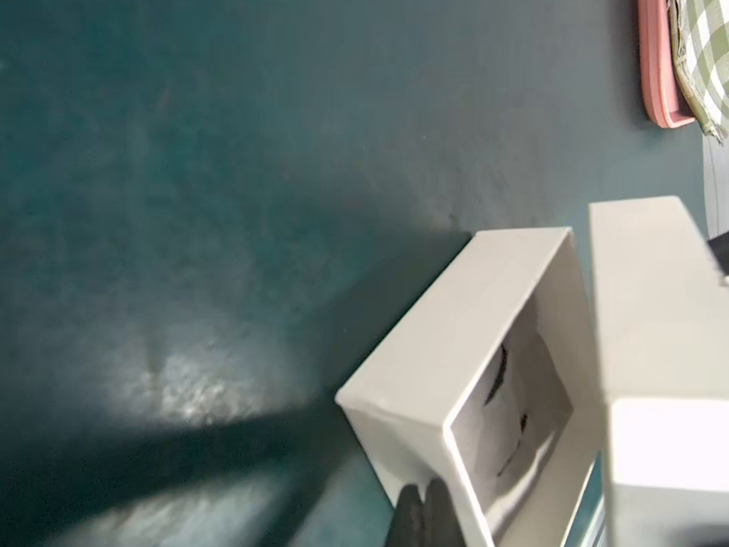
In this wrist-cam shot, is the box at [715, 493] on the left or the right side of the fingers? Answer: Right
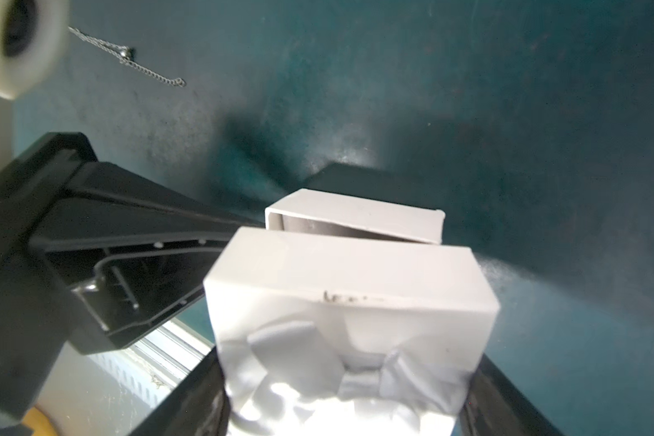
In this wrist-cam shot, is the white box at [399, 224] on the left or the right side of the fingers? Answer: Right
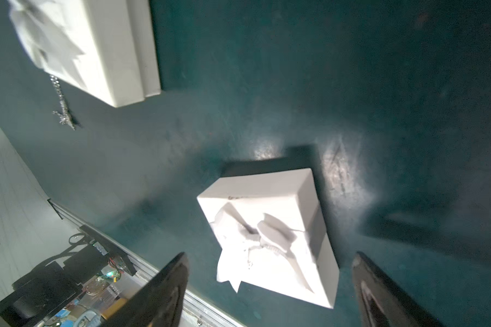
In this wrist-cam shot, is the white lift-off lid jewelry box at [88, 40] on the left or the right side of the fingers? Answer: Left
